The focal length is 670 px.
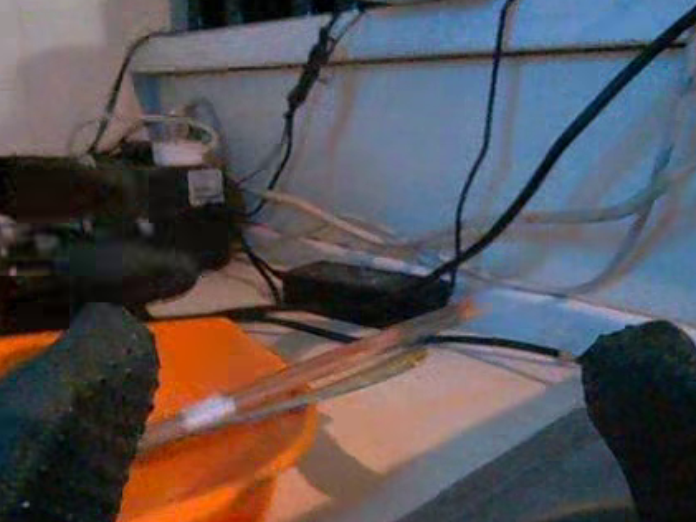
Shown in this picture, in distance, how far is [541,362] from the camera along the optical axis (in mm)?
435

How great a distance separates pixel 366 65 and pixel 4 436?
20.01 inches

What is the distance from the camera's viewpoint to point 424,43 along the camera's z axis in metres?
0.48

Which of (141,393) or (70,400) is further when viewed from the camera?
(141,393)

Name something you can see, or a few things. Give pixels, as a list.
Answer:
- bowl (205,476)

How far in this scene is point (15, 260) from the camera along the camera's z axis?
0.24 m

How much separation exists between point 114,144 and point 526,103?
0.47m

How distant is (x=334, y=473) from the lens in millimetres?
321

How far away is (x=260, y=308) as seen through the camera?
535 millimetres

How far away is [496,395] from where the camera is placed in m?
0.40

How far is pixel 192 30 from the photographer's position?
0.78 metres

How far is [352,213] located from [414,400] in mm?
225

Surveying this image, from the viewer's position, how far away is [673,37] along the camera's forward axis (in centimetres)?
31.4

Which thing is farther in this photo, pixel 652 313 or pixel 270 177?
pixel 270 177

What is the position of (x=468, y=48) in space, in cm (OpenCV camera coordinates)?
(8.1, -14.2, 45.1)

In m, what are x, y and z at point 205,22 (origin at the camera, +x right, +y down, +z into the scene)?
(-0.163, -0.273, 0.764)

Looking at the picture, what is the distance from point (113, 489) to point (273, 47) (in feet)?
1.86

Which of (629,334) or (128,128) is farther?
(128,128)
